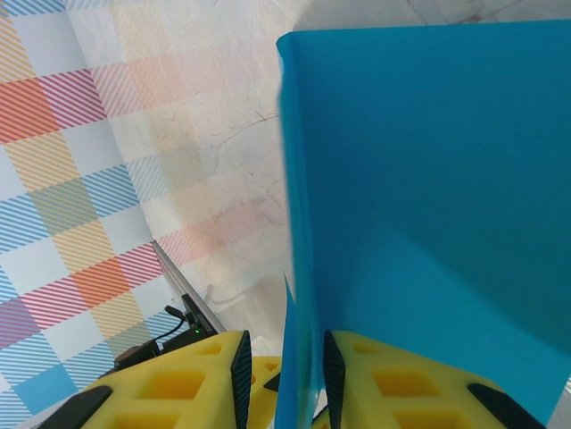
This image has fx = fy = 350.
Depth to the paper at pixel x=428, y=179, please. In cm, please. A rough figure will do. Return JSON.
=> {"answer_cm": 9}
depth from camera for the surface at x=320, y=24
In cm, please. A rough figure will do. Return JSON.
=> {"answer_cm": 10}
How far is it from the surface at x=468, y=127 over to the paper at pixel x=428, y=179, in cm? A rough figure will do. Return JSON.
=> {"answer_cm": 2}
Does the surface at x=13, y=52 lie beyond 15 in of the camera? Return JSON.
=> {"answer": true}
